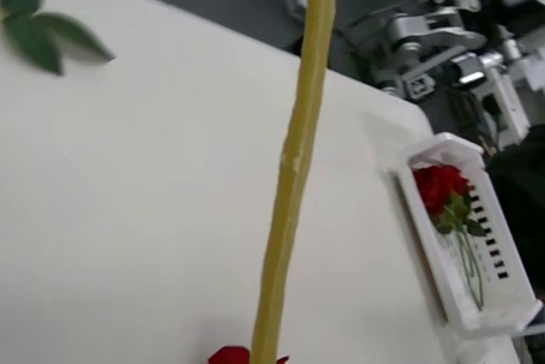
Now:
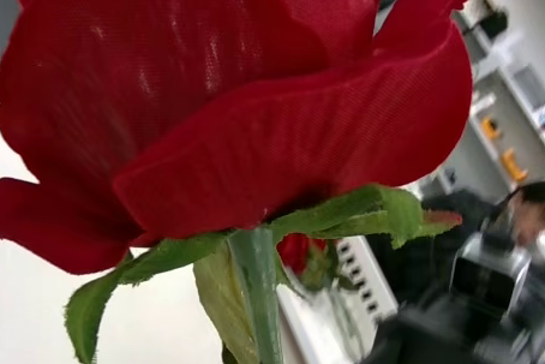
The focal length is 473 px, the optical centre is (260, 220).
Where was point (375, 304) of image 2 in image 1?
[498, 249]
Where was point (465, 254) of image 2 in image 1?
out of view
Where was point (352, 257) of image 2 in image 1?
[481, 206]
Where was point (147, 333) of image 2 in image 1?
[334, 243]
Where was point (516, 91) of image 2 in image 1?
out of view
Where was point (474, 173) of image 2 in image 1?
out of view
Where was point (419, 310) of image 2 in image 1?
out of view
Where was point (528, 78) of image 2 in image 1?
out of view
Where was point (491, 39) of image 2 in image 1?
out of view
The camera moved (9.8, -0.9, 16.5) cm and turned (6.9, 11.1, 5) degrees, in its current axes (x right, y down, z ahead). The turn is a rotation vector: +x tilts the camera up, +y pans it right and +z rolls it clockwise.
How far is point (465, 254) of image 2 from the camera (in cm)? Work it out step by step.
Match in image 1: out of view, so can't triangulate
Depth by eye ≈ 32.0 cm
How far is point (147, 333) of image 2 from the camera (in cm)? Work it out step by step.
Match in image 1: (334, 243)
Lens distortion: small
Corrected for the turn = (334, 243) rotated by (-6.9, -11.1, -5) degrees = (246, 298)
Shift in x = 246 − 147 = 99 px
Pixels from centre = 246 − 260 = -14 px
Depth = (focal length × move right − pixels from centre × move ahead) / shift = (473 × 9.8 − (-14) × 16.5) / 99 = (4635.4 − (-231)) / 99 = 4866.4 / 99 = 49.2 cm
